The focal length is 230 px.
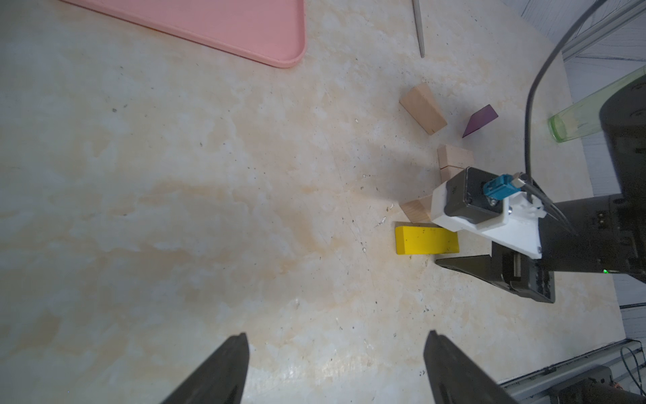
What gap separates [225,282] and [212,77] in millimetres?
168

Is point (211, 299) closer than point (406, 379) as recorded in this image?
Yes

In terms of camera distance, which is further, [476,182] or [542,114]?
[542,114]

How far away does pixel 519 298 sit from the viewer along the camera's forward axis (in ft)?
1.12

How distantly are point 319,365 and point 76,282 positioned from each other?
0.604ft

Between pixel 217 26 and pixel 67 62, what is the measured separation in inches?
4.52

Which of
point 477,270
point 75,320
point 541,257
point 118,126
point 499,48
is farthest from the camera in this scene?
point 499,48

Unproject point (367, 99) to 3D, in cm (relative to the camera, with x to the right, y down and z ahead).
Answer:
(5.0, -12.6, 28.0)

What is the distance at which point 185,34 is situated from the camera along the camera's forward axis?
0.19 meters

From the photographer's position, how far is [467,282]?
0.30 m

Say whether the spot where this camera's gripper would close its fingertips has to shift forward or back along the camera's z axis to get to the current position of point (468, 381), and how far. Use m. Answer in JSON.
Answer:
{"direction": "back", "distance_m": 0.030}

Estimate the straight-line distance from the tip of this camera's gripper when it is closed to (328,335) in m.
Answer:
0.13

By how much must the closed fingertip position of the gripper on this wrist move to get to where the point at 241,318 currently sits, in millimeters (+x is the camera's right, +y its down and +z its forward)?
(-69, 32, 84)

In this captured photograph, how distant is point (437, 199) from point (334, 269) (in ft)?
0.36

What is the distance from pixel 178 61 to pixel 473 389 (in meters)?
0.27

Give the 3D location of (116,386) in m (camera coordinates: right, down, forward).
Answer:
(-0.135, 0.106, 0.144)

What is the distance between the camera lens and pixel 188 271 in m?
0.17

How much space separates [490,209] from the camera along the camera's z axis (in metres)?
0.17

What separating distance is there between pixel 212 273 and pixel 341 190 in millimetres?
139

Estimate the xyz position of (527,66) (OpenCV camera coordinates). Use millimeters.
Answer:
(452, -301, 509)

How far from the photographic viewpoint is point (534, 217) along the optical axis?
0.18 metres

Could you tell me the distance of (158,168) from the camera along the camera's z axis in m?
0.17

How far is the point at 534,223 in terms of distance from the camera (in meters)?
0.19

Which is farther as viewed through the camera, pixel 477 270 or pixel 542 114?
pixel 542 114

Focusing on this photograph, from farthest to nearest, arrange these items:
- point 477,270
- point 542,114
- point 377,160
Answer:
point 542,114 → point 377,160 → point 477,270

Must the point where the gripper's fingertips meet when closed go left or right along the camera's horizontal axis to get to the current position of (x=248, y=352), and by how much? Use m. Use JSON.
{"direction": "left", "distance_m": 0.033}

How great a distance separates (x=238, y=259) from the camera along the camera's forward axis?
0.19 m
